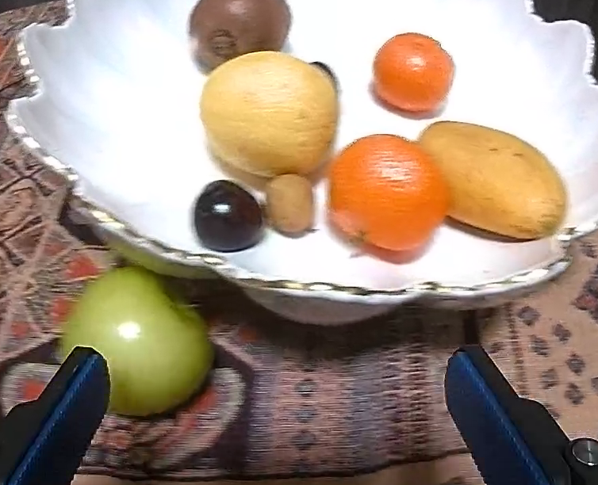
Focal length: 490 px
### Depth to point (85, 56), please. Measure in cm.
21.4 cm

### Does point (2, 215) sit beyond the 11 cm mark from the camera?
Yes

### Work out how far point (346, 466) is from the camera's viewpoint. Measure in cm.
15.3 cm

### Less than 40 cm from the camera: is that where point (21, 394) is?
Yes

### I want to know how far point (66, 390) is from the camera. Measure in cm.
8.9 cm

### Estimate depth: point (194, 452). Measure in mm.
152 mm

